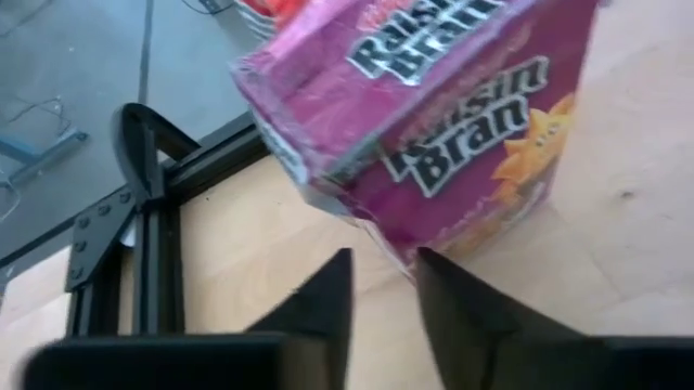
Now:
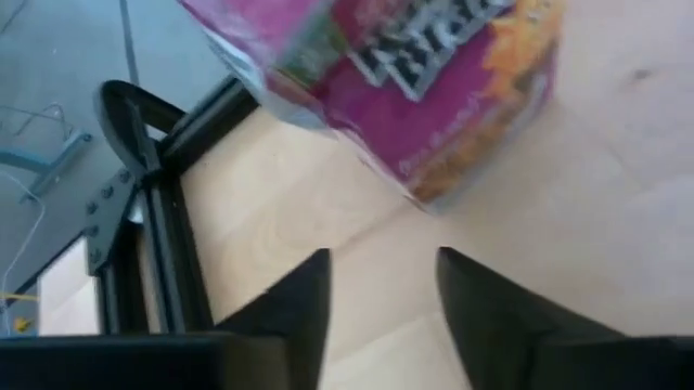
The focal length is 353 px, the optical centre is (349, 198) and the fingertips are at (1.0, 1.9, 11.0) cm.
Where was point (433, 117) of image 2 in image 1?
[442, 212]
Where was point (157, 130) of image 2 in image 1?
[166, 155]
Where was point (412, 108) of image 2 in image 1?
[425, 203]
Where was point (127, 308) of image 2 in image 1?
[98, 329]
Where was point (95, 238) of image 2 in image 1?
[81, 254]
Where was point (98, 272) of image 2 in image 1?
[75, 289]
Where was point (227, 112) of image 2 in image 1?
[239, 153]
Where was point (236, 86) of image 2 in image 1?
[254, 132]
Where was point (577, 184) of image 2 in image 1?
[561, 286]
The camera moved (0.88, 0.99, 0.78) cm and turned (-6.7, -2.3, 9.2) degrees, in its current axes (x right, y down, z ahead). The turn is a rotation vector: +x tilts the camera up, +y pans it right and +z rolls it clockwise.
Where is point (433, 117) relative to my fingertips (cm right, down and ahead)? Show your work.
Match in image 1: (442, 212)
Lens distortion: small
With the camera's turn undone = (442, 212) rotated by (6.7, 2.3, -9.2) degrees = (455, 154)
Disparity in y = 154 − 117 = 37 px
Pixels from centre = 154 − 198 = -44 px
Depth = (focal length × move down − pixels from centre × move ahead) ÷ disparity = (353 × 0.99 − (-44) × 0.78) ÷ 37 = (349.47 − (-34.32)) ÷ 37 = 383.79 ÷ 37 = 10.4 cm
Right of the camera = (x − centre x) × depth ÷ focal length = (433 − 349) × 10.4 ÷ 353 = 2.5 cm
Down from the camera = (y − centre y) × depth ÷ focal length = (117 − 198) × 10.4 ÷ 353 = -2.4 cm
From the fingertips = (right, down, depth) − fingertips = (2.5, -2.4, 10.4) − (1.0, 1.9, 11.0) = (1.5, -4.3, -0.6) cm
Is that point where the fingertips would close? no
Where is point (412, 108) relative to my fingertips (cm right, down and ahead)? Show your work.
Match in image 1: (425, 203)
Lens distortion: small
With the camera's turn undone = (425, 203) rotated by (6.7, 2.3, -9.2) degrees = (437, 148)
Disparity in y = 148 − 108 = 40 px
Pixels from centre = 148 − 198 = -50 px
Depth = (focal length × move down − pixels from centre × move ahead) ÷ disparity = (353 × 0.99 − (-50) × 0.78) ÷ 40 = (349.47 − (-39)) ÷ 40 = 388.47 ÷ 40 = 9.7 cm
Right of the camera = (x − centre x) × depth ÷ focal length = (412 − 349) × 9.7 ÷ 353 = 1.7 cm
Down from the camera = (y − centre y) × depth ÷ focal length = (108 − 198) × 9.7 ÷ 353 = -2.5 cm
From the fingertips = (right, down, depth) − fingertips = (1.7, -2.5, 9.7) − (1.0, 1.9, 11.0) = (0.7, -4.4, -1.3) cm
Is that point where the fingertips would close? no
